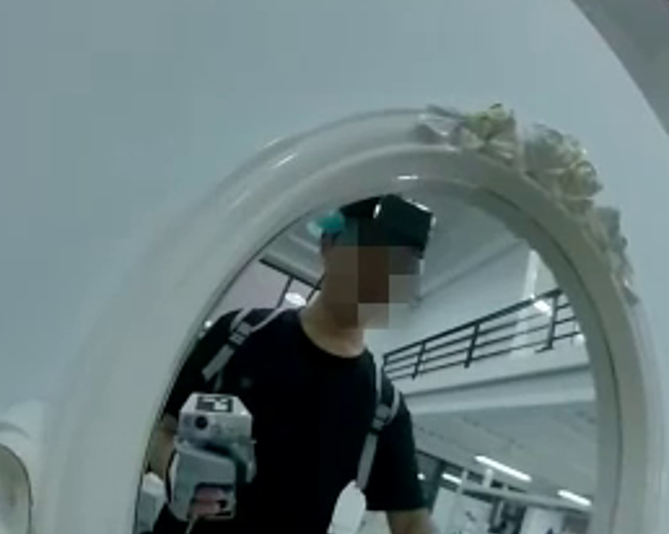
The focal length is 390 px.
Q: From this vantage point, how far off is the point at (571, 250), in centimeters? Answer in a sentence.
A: The distance between the lens and the point at (571, 250) is 38.9 cm.
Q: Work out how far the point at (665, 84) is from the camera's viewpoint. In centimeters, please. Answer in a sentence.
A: The point at (665, 84) sits 323.2 cm from the camera.
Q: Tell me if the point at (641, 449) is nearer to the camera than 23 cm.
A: no
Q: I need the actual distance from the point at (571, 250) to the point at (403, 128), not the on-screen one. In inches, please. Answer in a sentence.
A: Between the point at (571, 250) and the point at (403, 128), the distance is 8.9 in.
